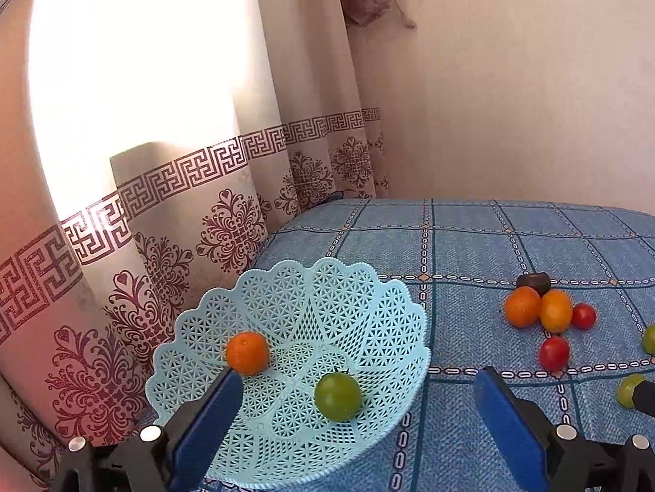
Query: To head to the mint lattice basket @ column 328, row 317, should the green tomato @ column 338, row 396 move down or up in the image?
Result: Up
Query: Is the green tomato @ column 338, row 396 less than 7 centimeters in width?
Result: Yes
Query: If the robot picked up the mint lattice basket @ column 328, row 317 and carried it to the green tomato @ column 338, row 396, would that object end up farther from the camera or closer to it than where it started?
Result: Closer
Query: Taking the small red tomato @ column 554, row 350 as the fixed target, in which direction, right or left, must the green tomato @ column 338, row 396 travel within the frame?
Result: Right
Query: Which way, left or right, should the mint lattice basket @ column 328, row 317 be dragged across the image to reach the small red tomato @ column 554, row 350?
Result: Right
